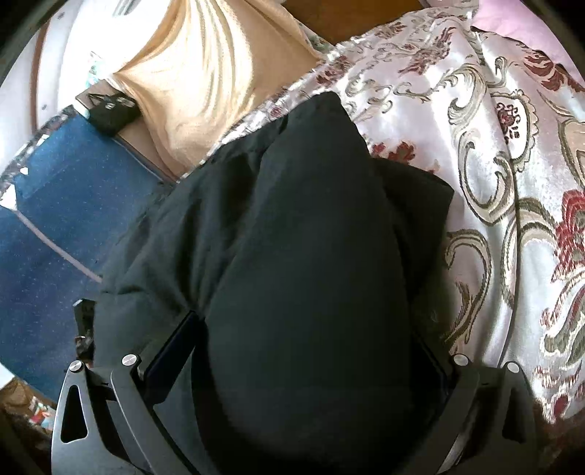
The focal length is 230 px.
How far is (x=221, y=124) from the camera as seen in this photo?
1005 millimetres

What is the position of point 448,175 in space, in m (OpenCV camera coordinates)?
(0.093, -0.043, 0.108)

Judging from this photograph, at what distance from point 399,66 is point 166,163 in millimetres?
1476

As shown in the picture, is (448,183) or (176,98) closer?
(448,183)

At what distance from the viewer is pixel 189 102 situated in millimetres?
1018

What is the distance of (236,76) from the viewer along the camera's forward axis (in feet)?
2.915

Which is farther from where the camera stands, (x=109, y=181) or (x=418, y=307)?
(x=109, y=181)

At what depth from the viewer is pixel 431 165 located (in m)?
0.126

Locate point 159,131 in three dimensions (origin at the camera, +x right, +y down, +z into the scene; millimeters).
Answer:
(-862, -744, 1127)

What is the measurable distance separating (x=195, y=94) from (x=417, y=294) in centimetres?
141.5

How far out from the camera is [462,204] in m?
0.090

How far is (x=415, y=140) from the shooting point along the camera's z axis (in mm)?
149

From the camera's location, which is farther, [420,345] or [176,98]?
[176,98]

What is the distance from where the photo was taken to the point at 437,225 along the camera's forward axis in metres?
0.096

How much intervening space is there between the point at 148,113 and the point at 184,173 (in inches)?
20.85

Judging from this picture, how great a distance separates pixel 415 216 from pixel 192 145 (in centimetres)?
129.9

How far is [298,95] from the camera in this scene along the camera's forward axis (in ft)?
1.549
